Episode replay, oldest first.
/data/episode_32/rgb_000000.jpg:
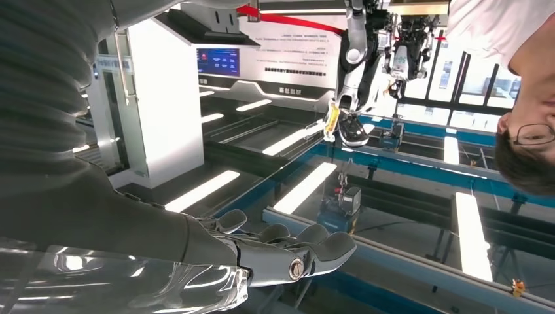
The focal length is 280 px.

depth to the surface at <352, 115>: 6 feet.
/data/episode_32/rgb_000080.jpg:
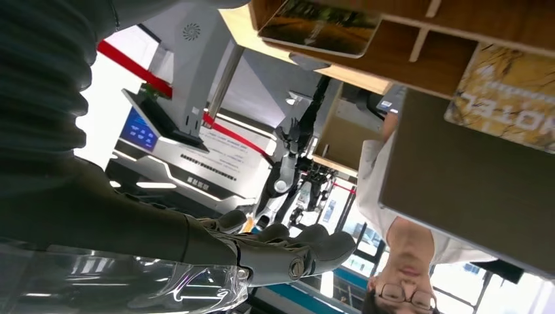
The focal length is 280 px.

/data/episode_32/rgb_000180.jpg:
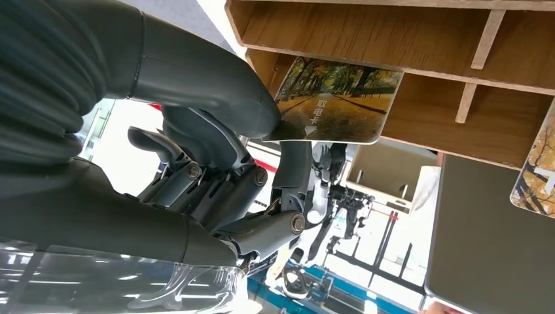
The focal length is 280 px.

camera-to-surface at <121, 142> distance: 10 feet.
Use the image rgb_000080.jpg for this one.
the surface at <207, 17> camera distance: 5 feet.
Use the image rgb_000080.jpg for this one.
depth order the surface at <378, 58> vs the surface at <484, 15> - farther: The surface at <378, 58>.
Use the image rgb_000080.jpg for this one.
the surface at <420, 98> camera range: 1 foot.
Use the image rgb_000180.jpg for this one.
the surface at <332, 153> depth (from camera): 7 feet.
